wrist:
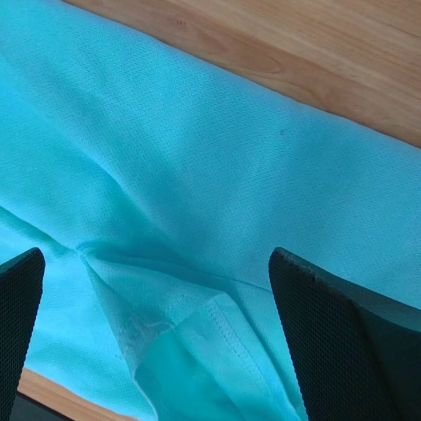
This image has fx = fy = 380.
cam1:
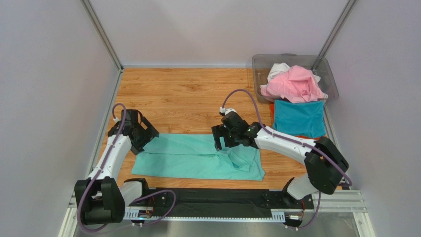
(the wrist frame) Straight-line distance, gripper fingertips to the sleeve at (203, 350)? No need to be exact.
Approx. 4 in

